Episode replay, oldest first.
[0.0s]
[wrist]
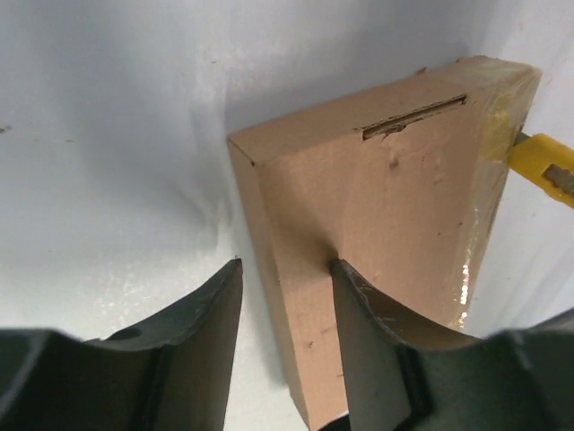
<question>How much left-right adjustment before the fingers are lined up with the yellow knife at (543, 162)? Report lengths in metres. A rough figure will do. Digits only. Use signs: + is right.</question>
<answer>0.11</answer>
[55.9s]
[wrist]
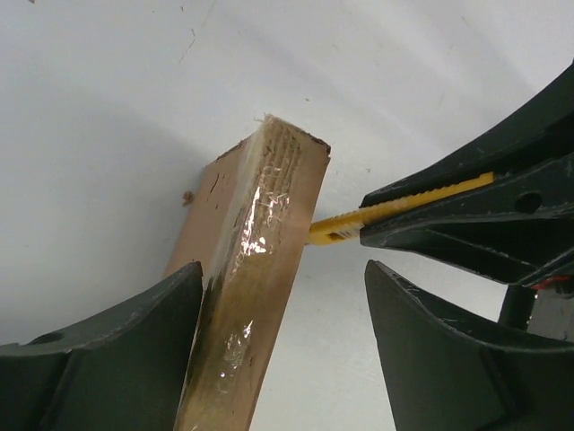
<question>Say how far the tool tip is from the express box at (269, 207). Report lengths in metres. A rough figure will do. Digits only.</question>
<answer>0.02</answer>
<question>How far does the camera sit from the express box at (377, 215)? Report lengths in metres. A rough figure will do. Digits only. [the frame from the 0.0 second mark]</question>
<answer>0.15</answer>
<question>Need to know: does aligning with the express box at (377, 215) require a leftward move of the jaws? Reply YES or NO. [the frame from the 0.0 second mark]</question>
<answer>NO</answer>
